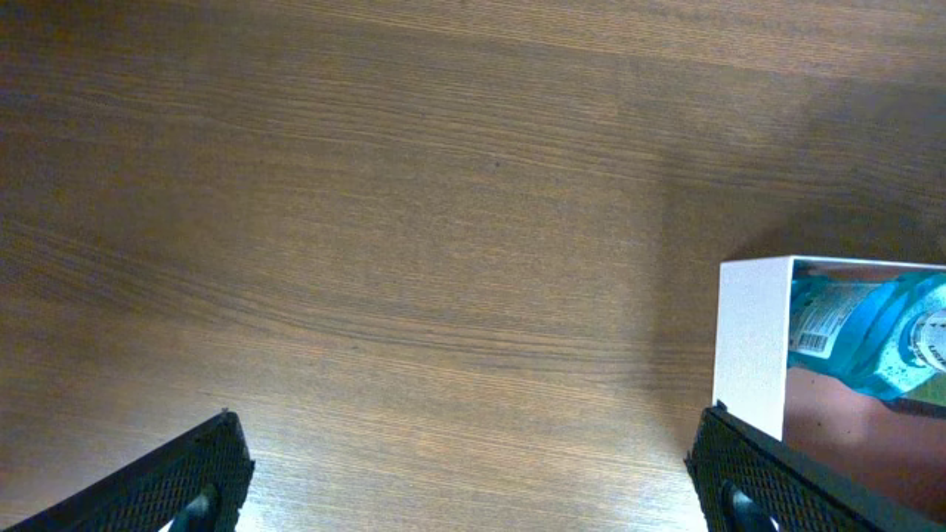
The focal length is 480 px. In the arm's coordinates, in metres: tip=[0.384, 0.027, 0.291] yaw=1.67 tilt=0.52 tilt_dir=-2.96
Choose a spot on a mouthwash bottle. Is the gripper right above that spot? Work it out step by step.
Mouthwash bottle: pixel (865, 325)
Going straight down, the gripper lands at: (491, 332)
Offset right in the image ≈ 0.216 m
Offset up in the image ≈ 0.014 m
Image right, in the arm's axes = (cos(yaw), sin(yaw)) = (cos(1.67), sin(1.67)) = (-0.099, 0.995)
Image up, in the arm's axes = (-sin(yaw), cos(yaw)) = (-0.995, -0.099)
Move = offset right · image right + offset up · image up = 0.216 · (-0.099, 0.995) + 0.014 · (-0.995, -0.099) = (-0.035, 0.214) m
New position = tip + move = (0.384, 0.027) + (-0.035, 0.214) = (0.349, 0.241) m
Distance to move = √((-0.035)² + 0.214²) = 0.217 m
Lined up (within 0.02 m)? 0.217 ≥ 0.02, so no
